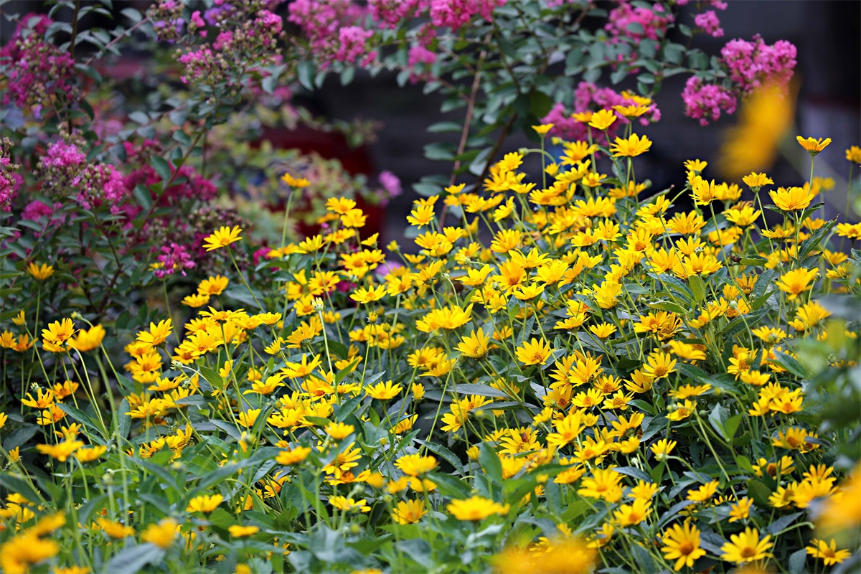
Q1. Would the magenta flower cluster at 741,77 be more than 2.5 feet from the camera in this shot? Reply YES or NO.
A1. YES

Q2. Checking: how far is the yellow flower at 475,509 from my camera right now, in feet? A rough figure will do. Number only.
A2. 4

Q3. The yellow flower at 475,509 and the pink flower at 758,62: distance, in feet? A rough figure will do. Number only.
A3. 3

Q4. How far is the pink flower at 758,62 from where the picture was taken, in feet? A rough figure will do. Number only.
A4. 5

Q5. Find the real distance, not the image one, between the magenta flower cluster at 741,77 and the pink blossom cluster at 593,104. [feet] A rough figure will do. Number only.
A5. 1

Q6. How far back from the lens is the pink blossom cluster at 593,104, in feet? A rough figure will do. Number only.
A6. 6

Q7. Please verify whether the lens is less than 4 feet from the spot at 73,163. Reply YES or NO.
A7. NO

